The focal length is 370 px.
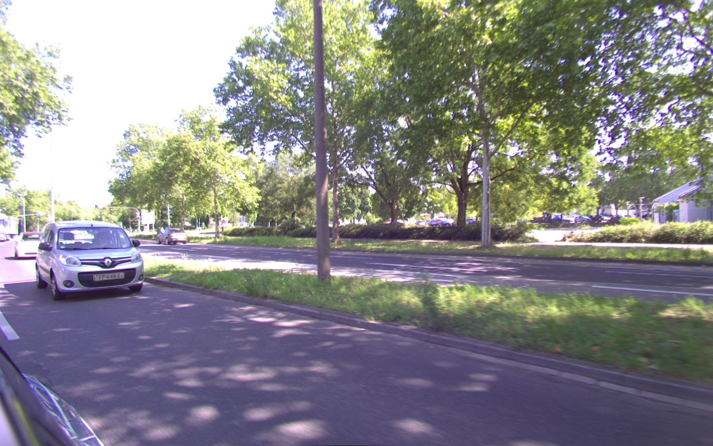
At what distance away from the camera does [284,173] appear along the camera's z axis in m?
46.9

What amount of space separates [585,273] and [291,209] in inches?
1562

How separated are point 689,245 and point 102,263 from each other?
22319 mm

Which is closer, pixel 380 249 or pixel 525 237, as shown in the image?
pixel 380 249

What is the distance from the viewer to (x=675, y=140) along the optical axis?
766 inches

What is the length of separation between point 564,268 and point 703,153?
11938 millimetres

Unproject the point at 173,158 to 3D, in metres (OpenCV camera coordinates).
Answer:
(-20.11, -6.91, 41.91)

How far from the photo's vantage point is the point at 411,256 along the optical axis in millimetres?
16217

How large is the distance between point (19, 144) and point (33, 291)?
22.1m

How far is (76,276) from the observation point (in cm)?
868

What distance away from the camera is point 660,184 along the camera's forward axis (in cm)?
6703

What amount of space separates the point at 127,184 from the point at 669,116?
6154cm

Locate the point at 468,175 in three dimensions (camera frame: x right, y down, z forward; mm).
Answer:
(10006, -3788, 31440)

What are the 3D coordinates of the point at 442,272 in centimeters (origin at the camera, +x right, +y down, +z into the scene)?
(244, 133, 989)

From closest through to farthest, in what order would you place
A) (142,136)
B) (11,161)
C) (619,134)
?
(619,134)
(11,161)
(142,136)

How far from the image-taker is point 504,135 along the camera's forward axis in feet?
63.8

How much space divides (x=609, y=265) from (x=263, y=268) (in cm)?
1048

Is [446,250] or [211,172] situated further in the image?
[211,172]

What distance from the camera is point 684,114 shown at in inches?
649

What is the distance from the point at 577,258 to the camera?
14301mm

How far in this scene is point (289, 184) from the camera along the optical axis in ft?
165

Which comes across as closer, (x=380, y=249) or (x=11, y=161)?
(x=380, y=249)

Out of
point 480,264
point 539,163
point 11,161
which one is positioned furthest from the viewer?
point 11,161
